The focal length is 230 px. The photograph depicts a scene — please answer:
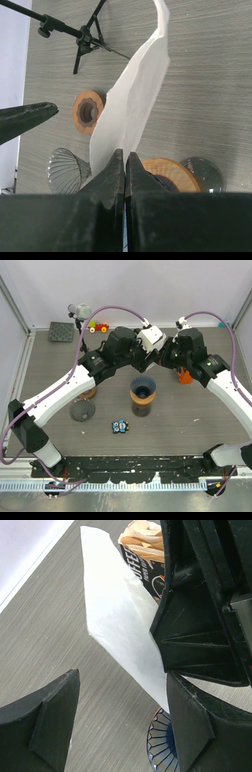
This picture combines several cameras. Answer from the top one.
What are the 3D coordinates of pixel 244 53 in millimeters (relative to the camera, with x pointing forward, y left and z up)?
(346, -184, 112)

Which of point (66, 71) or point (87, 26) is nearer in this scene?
point (87, 26)

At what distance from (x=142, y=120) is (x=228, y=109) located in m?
0.261

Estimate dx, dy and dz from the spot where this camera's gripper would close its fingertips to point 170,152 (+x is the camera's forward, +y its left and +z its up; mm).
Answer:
(269, -82, -28)

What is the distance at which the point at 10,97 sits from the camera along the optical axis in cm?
75.1

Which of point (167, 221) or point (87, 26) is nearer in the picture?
point (167, 221)

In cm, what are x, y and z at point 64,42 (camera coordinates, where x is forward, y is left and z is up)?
(60.2, 16.1, 21.9)

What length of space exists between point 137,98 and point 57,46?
0.554 m

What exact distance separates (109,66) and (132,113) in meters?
0.393

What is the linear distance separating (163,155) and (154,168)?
15.6cm

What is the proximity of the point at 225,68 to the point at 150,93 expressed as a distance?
27.2cm

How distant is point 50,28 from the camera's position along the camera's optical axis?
0.403 m

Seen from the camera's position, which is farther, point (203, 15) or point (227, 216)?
point (203, 15)

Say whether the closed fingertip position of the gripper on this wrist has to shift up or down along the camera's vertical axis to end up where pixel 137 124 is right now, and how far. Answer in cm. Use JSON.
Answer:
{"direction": "up", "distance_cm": 2.1}

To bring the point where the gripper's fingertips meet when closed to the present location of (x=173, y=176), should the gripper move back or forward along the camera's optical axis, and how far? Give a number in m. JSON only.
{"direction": "forward", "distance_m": 0.110}

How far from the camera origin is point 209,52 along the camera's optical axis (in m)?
0.378

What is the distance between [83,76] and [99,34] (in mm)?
108

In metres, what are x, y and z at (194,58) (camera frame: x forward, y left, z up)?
(0.394, -0.120, 0.118)

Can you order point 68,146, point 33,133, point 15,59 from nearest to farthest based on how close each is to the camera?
point 68,146, point 33,133, point 15,59

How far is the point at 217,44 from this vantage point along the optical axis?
37.1 centimetres

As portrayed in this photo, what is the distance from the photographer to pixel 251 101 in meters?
0.339

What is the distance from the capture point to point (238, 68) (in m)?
0.351

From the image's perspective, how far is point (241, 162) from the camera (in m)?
0.345

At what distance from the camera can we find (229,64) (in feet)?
1.177

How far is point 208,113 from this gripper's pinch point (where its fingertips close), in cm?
27.0

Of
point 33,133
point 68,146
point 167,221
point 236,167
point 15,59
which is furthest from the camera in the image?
point 15,59

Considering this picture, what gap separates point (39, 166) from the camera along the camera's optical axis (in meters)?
0.663
